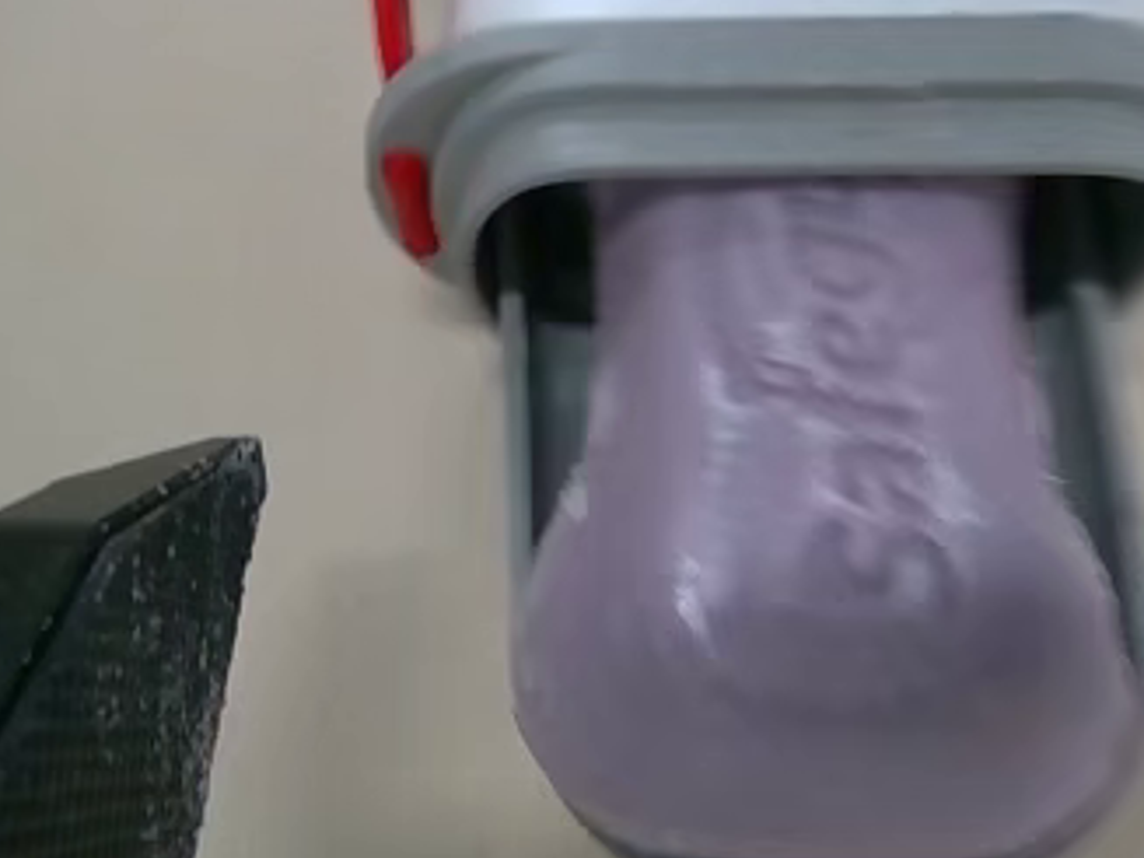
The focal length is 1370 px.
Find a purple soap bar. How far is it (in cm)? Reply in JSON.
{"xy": [816, 642], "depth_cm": 8.6}
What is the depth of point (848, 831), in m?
0.090
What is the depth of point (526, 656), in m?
0.097
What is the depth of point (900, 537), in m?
0.088
